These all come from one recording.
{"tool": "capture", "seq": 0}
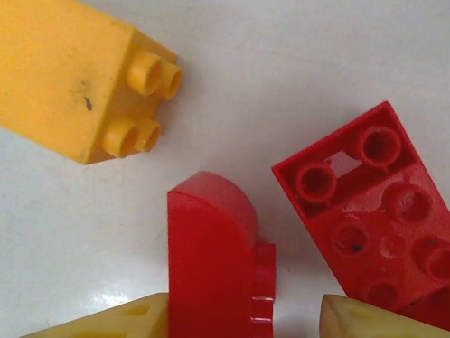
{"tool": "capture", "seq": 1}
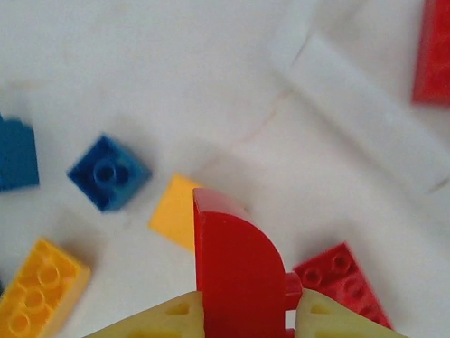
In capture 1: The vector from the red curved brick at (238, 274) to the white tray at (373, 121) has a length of 11.4 cm.
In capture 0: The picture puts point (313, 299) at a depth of 10.7 cm.
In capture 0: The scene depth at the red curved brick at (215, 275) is 7.9 cm.
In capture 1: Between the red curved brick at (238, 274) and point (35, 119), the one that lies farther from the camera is point (35, 119).
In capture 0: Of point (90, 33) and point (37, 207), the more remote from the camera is point (37, 207).
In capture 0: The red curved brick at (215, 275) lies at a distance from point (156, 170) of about 4.3 cm.
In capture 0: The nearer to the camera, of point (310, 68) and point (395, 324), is point (395, 324).
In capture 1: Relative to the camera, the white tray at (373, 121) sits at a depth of 16.1 cm.
